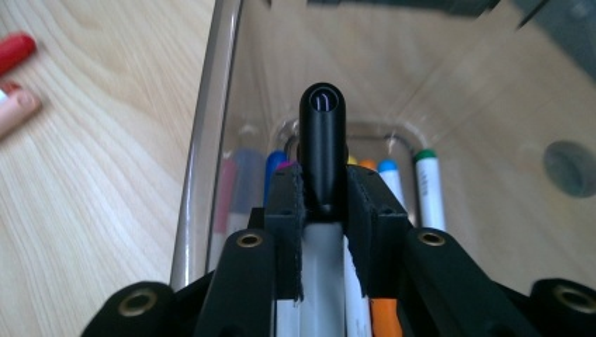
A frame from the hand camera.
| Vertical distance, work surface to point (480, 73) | 7.6 cm. |
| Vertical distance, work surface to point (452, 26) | 9.6 cm. |
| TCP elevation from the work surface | 11.5 cm. |
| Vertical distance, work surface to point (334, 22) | 9.2 cm. |
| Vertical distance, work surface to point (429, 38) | 8.6 cm. |
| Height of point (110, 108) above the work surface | 0.0 cm. |
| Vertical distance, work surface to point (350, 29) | 8.8 cm. |
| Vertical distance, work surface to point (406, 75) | 5.4 cm. |
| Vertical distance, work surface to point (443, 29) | 9.4 cm. |
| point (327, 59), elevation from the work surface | 6.3 cm. |
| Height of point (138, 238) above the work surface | 0.0 cm. |
